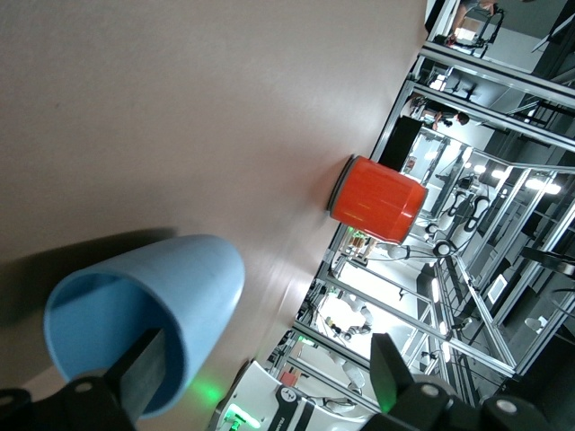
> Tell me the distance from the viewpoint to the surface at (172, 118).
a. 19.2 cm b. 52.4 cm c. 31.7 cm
a
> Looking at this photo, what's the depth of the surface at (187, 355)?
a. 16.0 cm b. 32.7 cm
a
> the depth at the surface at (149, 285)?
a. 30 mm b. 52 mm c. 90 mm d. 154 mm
d
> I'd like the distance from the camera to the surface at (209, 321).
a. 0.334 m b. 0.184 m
b
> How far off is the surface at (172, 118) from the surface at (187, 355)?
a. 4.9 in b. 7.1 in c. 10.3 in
a
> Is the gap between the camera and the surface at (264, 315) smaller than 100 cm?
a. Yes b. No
a
